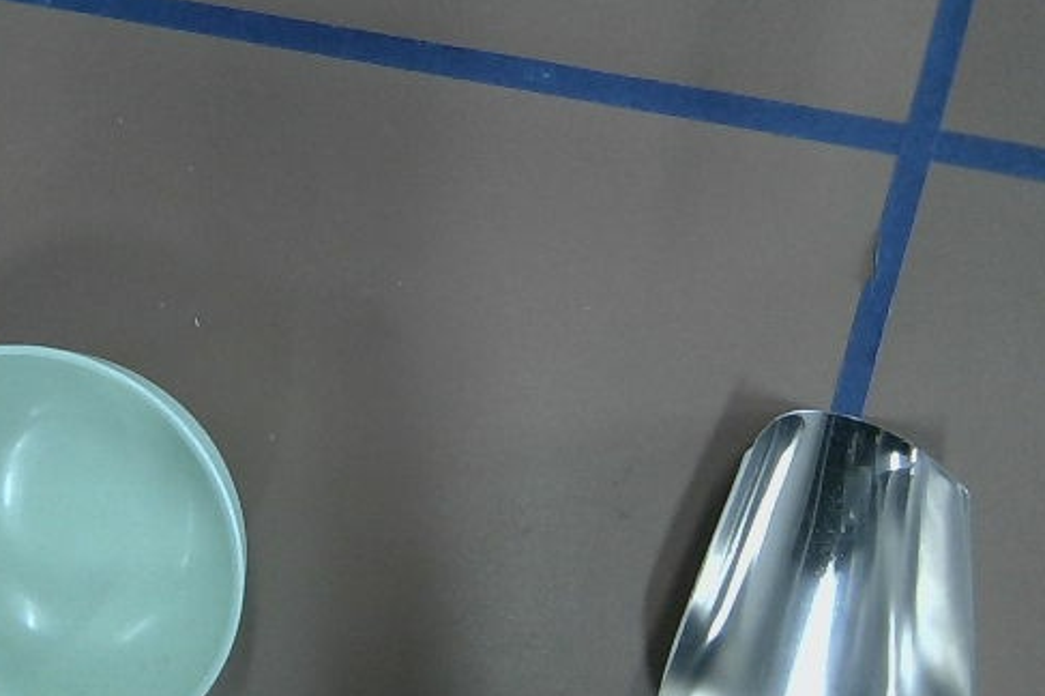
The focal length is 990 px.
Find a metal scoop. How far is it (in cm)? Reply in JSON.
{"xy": [814, 671], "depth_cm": 31.0}
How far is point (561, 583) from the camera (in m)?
0.341
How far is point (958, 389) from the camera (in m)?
0.318
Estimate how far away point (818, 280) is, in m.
0.319
